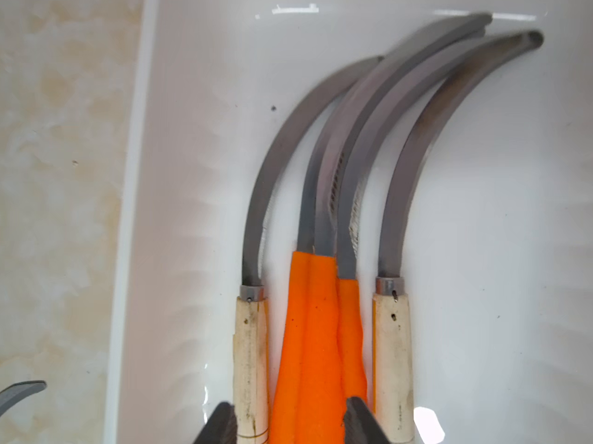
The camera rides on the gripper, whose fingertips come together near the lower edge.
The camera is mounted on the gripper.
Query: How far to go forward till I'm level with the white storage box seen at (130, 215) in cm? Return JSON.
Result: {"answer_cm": 8.2}
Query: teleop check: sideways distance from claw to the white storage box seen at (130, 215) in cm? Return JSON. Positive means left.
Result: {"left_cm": 8.2}
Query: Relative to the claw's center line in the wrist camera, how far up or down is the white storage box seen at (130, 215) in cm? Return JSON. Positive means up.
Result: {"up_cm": 3.0}
